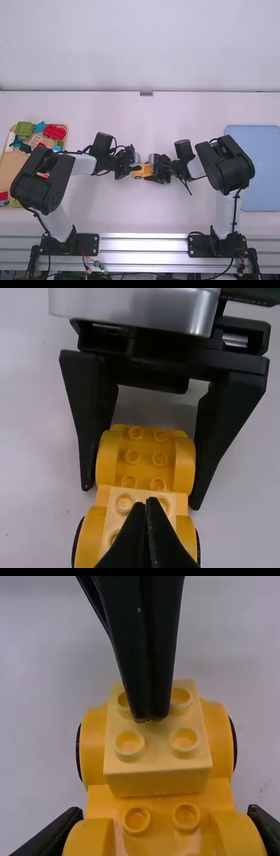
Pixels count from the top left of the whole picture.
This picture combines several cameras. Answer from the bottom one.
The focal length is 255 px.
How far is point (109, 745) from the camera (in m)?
0.076
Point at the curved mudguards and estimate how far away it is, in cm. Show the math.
Position in the image: (87, 854)
Edge pixels: (63, 848), (114, 848)
Span in the image = 114 - 63 = 51 px
Real span: about 1.4 cm
Depth = focal length * real span / span in the image = 255 * 1.4 / 51 = 7.0 cm
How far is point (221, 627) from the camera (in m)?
0.187
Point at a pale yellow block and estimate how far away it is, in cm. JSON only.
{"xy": [158, 756], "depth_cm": 7.4}
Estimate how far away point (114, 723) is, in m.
0.079
